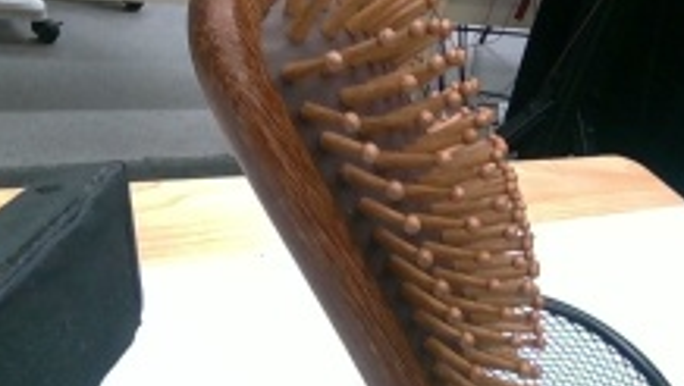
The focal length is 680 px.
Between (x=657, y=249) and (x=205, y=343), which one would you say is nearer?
(x=205, y=343)

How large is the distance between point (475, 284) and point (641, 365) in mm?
111

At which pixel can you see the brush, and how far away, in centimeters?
[381,193], 11.9 centimeters

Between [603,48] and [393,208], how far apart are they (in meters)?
1.345

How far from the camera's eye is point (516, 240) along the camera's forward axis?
14.2 centimetres

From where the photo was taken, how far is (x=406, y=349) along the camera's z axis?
0.434 ft

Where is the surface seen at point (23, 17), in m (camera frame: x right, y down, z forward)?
(-0.799, -0.445, 1.736)

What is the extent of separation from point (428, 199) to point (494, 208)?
0.71 inches

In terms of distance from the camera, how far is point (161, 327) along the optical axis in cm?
31.3

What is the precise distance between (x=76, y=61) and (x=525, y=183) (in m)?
1.501

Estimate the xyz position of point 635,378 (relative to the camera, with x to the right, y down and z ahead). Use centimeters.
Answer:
(9.3, 5.8, 21.3)

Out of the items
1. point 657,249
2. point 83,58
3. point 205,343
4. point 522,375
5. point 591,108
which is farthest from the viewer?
point 83,58

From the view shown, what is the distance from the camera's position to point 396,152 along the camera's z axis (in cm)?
12.0

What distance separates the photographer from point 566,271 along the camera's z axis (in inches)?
16.35

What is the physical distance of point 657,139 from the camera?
4.872ft

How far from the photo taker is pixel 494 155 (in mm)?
133

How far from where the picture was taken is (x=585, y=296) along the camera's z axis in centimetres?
39.9

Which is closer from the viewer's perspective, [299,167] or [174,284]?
[299,167]
